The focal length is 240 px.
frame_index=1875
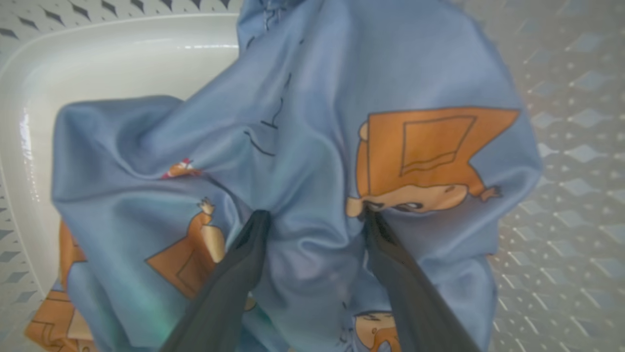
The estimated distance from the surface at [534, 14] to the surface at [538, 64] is 25 mm.
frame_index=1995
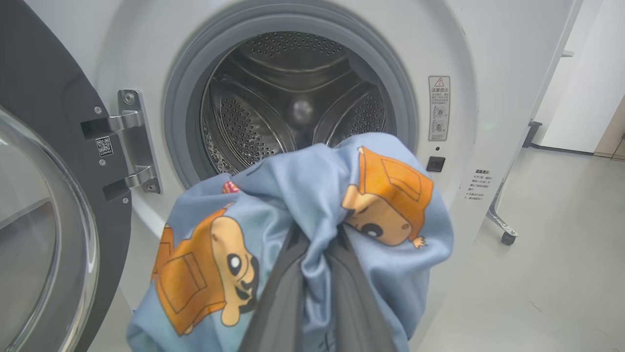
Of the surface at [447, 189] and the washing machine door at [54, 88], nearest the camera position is the washing machine door at [54, 88].
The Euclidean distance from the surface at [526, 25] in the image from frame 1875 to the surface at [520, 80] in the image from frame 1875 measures 27 mm.
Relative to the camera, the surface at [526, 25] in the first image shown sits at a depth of 114 mm.
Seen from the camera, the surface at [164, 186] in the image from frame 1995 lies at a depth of 333 mm.
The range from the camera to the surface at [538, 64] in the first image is 123 mm.
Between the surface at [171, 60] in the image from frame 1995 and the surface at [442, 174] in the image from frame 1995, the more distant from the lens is the surface at [442, 174] in the image from frame 1995.
